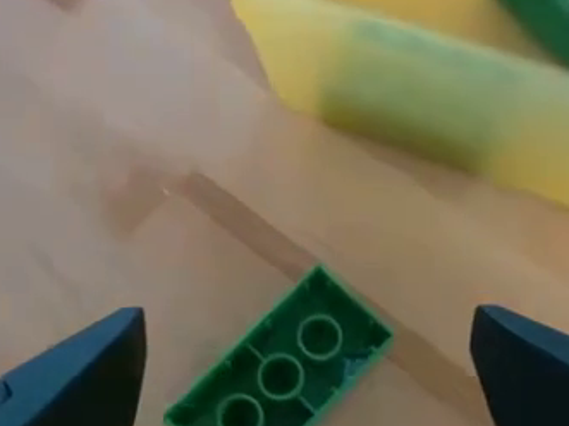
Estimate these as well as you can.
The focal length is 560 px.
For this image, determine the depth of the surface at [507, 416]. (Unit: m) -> 0.094
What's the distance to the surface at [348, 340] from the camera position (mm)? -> 161
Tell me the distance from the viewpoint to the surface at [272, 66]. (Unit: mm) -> 196
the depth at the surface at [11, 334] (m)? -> 0.189
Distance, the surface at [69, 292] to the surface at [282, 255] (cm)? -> 7.6
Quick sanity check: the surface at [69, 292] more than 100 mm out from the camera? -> yes
